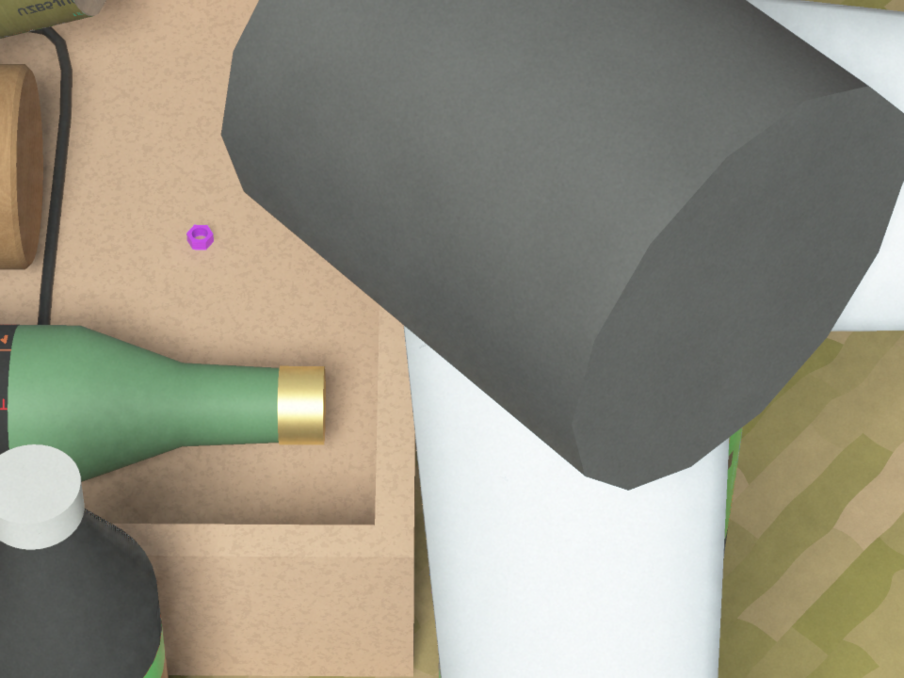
- estimated depth of the nut at (199, 233): 1185 millimetres
- depth at the bottle at (143, 399): 1065 millimetres
- point (282, 300) camera distance: 1164 millimetres
- viewer distance to point (749, 184): 489 millimetres
- point (222, 7) z distance from camera: 1276 millimetres
- closest between point (425, 189) and point (243, 589): point (425, 189)
- point (263, 217) depth estimate: 1194 millimetres
- estimated depth of point (236, 191): 1203 millimetres
